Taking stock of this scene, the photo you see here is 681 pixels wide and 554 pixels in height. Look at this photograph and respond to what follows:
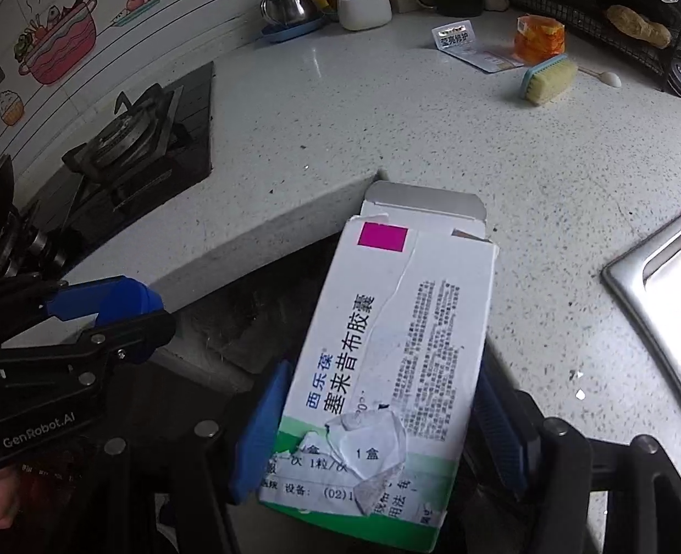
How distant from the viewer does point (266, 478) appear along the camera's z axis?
0.283 ft

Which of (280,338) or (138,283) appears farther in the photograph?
(280,338)

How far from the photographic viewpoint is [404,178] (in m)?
0.242

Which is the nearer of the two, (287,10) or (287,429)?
(287,429)

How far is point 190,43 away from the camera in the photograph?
53.5 centimetres

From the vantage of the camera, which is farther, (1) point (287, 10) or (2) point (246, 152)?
(1) point (287, 10)

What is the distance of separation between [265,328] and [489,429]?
483 mm

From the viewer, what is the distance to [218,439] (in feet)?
0.233

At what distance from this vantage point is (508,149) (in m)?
0.233

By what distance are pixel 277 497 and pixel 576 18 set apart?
64.5 cm

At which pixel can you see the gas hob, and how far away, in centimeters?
[126, 152], 39.2 centimeters

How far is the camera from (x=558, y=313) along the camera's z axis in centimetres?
16.1

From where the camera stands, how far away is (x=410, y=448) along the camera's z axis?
0.088 metres

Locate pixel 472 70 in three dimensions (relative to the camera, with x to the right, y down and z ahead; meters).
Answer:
(0.144, -0.239, 0.311)

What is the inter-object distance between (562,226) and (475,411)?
0.161 meters

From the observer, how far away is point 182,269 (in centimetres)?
26.2

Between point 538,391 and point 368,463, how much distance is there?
111 millimetres

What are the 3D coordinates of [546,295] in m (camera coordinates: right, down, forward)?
(0.118, 0.011, 0.168)
